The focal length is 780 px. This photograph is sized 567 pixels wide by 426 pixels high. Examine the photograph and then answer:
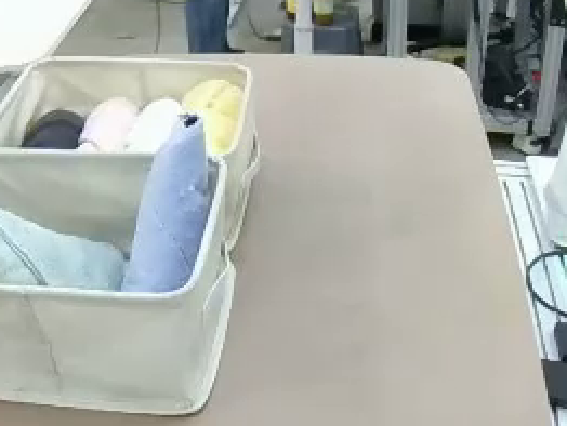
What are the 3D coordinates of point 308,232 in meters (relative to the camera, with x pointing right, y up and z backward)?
(0.031, -0.023, -0.968)

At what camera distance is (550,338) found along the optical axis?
105.4cm

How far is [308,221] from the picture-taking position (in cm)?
99.3

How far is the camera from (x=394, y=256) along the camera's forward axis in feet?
3.072

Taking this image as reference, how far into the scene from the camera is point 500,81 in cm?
280.1

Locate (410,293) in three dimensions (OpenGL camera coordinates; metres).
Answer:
(0.145, -0.087, -0.881)

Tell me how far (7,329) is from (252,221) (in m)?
0.392

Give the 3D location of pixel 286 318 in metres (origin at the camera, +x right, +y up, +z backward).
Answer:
(0.005, -0.111, -0.826)

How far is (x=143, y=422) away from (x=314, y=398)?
16.5 cm

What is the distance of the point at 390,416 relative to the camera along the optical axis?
72.5 cm

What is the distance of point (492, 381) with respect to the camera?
2.568 ft

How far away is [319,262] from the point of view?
36.18 inches

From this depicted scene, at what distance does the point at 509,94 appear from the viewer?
110.24 inches

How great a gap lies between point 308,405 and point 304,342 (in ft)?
0.286

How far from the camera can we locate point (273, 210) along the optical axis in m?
1.001
